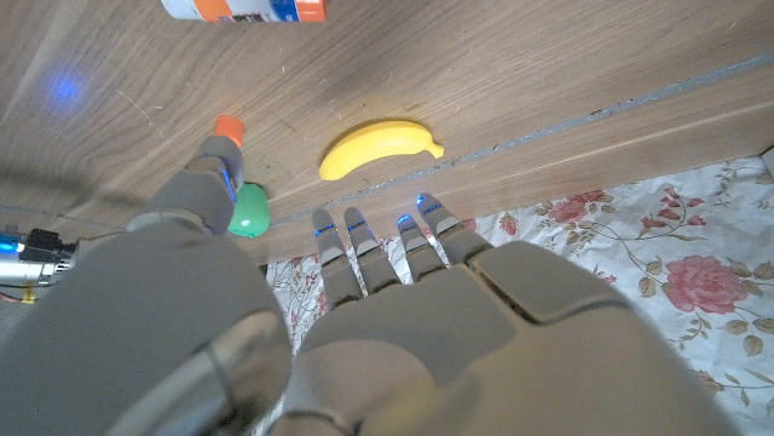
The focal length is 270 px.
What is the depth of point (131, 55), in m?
0.222
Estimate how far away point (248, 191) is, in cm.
41.1
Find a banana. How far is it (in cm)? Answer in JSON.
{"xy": [388, 138], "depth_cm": 29.9}
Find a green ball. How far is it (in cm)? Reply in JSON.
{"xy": [250, 218], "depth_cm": 39.9}
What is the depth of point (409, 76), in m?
0.255
